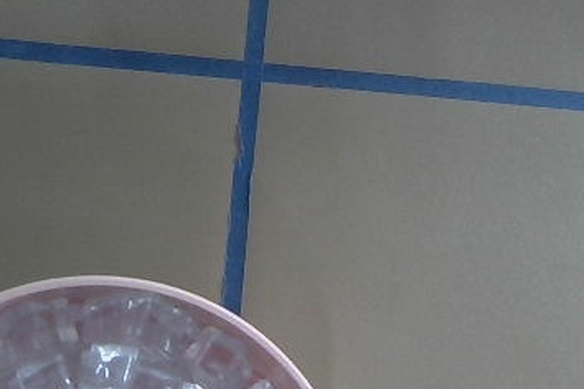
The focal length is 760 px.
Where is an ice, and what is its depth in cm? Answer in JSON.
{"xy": [220, 365], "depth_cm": 33.2}
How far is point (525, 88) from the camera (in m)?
0.408
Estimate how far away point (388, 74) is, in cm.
40.3
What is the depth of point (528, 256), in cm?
40.0
